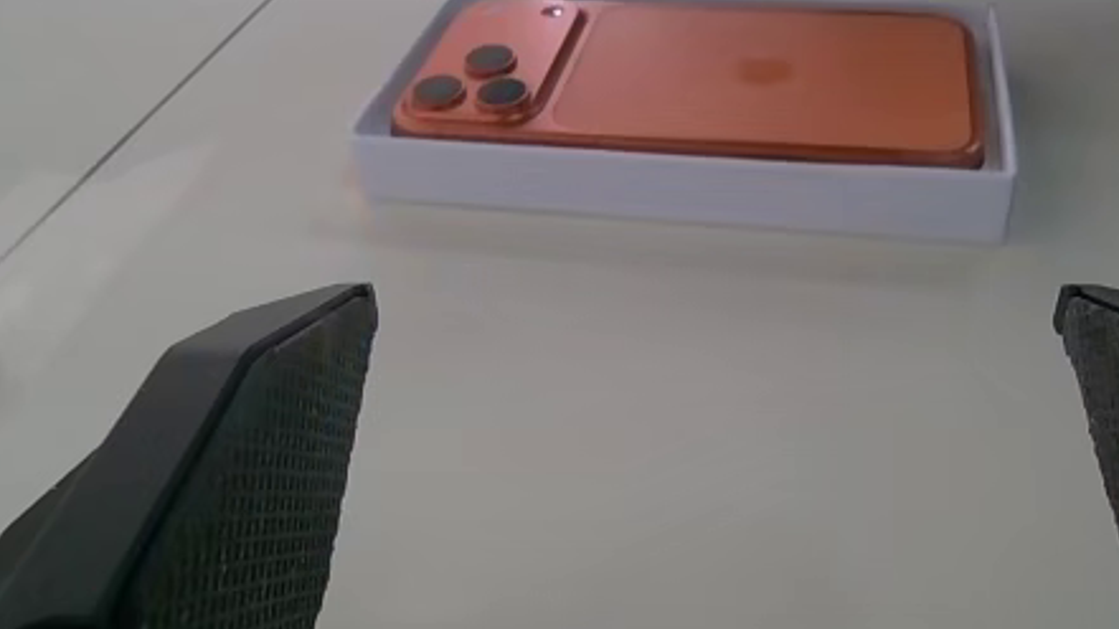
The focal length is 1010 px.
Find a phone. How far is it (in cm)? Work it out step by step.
Position in the image: (803, 84)
Edges: (421, 67), (974, 91)
Size in the image = √((974 − 421)² + (91 − 67)²) = 554 px
Physical size ≈ 15.6 cm
Distance = focal length × physical size ÷ size in the image = 1010 × 15.6 ÷ 554 = 28.4 cm
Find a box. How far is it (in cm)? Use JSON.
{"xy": [836, 199], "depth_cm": 25.5}
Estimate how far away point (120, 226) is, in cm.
29.7
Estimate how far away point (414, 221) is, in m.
0.28
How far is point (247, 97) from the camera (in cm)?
34.6
